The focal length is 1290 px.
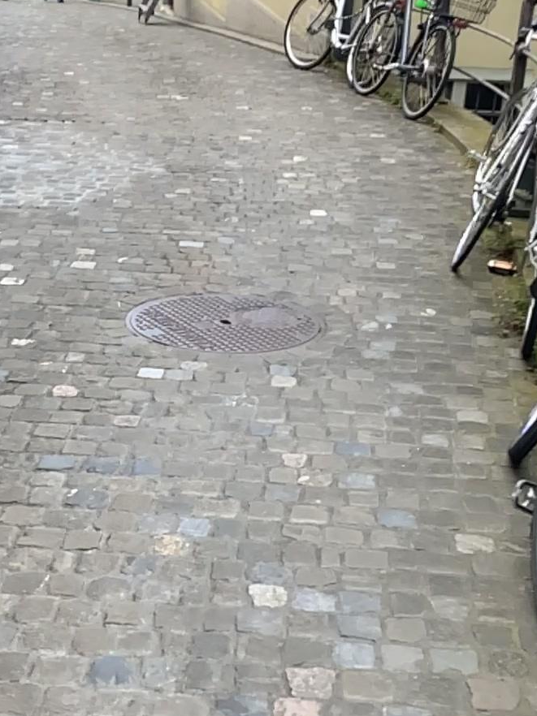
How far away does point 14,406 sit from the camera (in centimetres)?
373

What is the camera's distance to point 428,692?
8.20 ft

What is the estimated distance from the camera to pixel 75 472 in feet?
10.9

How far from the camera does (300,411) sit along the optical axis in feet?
12.5

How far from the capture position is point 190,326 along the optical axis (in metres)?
4.53

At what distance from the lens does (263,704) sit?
96.2 inches

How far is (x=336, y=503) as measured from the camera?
326 centimetres
